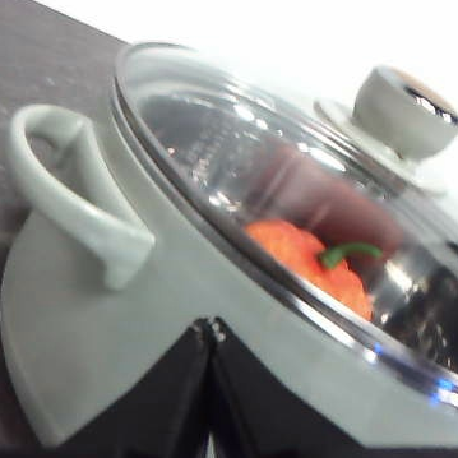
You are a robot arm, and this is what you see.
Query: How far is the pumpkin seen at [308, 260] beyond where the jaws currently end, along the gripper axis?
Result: Close to 14.8 cm.
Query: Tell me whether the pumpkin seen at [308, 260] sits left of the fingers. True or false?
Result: False
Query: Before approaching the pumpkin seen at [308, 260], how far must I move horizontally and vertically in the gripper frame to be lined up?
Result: It's 5.0 cm right and 4.9 cm down.
